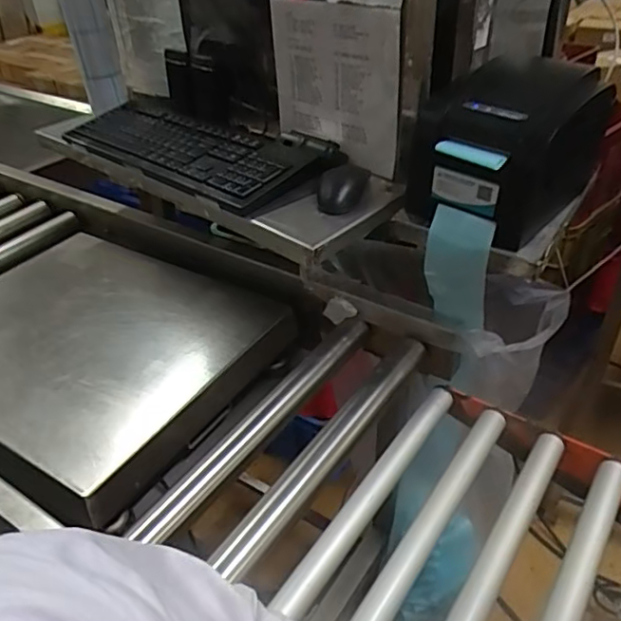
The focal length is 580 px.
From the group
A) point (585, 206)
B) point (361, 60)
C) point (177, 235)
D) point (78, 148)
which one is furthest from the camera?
point (585, 206)

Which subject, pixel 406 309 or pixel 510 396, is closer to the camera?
pixel 406 309

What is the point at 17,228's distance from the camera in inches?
47.86

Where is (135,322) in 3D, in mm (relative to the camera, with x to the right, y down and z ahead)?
(-273, 19, 903)

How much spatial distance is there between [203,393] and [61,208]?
67.7 cm

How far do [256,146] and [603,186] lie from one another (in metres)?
1.173

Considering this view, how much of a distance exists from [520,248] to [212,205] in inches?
14.86

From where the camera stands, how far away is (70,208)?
1216 millimetres

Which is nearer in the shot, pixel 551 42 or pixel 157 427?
pixel 157 427

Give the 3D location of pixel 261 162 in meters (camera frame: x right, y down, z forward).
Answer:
(-0.066, -0.200, 0.786)

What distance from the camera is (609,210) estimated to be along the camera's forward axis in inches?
66.40

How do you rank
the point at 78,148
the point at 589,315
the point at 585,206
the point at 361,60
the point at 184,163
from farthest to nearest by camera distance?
1. the point at 589,315
2. the point at 585,206
3. the point at 78,148
4. the point at 184,163
5. the point at 361,60

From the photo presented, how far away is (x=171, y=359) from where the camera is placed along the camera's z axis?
83.6cm

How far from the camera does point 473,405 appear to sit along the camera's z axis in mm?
768

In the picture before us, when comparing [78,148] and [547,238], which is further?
[78,148]

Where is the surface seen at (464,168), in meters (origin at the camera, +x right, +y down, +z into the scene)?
(0.167, -0.154, 0.628)

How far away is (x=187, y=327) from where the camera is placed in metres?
0.898

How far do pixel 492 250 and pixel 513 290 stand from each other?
11.49 inches

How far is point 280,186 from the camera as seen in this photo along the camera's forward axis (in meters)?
0.760

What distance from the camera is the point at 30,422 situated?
0.741 metres

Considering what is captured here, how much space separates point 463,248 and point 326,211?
0.178m

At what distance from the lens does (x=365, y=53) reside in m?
0.710

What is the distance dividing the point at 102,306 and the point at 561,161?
0.702 meters
